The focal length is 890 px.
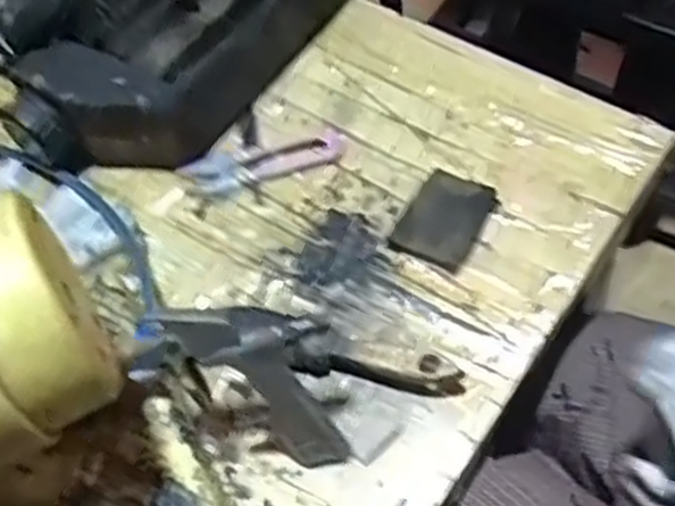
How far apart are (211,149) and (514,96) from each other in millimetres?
198

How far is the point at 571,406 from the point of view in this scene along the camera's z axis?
0.509 m

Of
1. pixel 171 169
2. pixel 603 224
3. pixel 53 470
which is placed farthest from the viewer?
pixel 171 169

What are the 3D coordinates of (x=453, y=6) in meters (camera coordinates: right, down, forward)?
(0.140, -0.292, 1.067)

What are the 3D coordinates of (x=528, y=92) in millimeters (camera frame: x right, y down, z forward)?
(125, -104, 575)

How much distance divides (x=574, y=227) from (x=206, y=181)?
0.232m

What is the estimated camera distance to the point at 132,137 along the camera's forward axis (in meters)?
0.563

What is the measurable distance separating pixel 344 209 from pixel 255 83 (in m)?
0.113

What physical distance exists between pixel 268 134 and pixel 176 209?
0.079m

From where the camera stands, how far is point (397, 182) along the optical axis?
558mm

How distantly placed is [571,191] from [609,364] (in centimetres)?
10.9

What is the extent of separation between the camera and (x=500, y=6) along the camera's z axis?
1.030 meters

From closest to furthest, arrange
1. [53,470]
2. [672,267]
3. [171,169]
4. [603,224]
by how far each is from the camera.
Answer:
[53,470]
[603,224]
[171,169]
[672,267]

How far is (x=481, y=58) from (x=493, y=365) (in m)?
0.227

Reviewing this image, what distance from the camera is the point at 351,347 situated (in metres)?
0.480

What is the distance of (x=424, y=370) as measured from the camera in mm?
465

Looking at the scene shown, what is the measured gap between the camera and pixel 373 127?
1.914 ft

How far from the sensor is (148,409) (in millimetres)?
439

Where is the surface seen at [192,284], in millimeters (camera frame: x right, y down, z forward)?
(-86, 20, 543)

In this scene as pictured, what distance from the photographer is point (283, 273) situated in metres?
0.536

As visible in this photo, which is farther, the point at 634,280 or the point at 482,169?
the point at 634,280

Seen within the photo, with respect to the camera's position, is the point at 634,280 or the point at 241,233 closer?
the point at 241,233

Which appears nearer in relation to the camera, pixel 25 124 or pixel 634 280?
pixel 25 124
